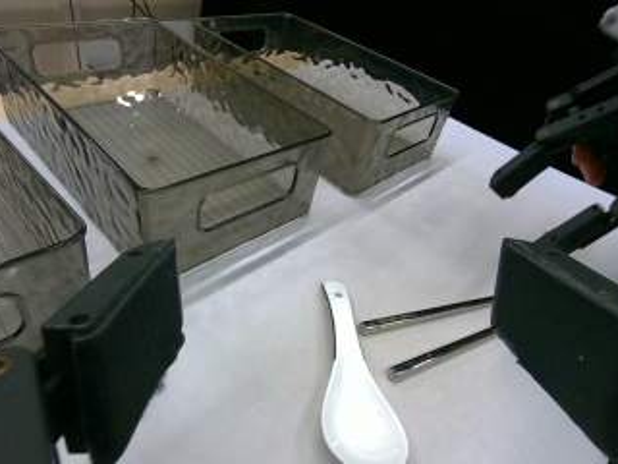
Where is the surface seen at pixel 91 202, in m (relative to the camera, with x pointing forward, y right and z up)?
(0.281, -0.147, 0.020)

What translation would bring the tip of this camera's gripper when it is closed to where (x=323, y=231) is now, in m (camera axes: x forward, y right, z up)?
(0.229, 0.003, 0.008)

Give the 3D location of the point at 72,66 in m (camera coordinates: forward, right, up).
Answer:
(0.396, -0.226, 0.158)

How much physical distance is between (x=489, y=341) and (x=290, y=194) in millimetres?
174

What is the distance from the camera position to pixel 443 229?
37.7 centimetres

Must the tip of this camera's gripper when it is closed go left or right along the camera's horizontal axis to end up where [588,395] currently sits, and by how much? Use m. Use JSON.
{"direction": "right", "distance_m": 0.039}

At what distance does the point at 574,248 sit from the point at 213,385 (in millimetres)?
226

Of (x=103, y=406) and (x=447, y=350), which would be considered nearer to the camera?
(x=103, y=406)

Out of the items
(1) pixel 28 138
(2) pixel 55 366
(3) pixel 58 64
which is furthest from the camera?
(3) pixel 58 64

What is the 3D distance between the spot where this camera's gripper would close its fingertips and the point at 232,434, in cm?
14.0

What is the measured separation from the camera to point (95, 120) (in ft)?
1.303

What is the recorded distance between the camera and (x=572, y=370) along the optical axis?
0.075 m

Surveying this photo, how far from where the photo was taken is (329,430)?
214 mm

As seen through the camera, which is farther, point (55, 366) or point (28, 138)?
point (28, 138)

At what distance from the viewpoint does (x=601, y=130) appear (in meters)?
0.264

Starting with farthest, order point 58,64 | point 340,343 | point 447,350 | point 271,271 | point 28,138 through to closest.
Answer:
point 58,64 → point 28,138 → point 271,271 → point 447,350 → point 340,343

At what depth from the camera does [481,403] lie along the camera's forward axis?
0.816 feet

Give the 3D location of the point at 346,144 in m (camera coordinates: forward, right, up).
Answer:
(0.364, 0.033, 0.076)

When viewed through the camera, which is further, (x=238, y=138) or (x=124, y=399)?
(x=238, y=138)

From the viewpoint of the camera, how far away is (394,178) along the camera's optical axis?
0.426m

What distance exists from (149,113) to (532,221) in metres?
0.400

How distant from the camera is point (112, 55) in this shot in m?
0.416

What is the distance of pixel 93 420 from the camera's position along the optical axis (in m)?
0.065

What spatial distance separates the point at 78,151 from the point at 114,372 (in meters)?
0.240

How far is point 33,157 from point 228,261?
194 millimetres

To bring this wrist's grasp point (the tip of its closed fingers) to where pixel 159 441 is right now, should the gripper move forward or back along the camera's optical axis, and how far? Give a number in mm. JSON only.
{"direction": "forward", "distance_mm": 84}

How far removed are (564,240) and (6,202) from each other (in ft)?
1.201
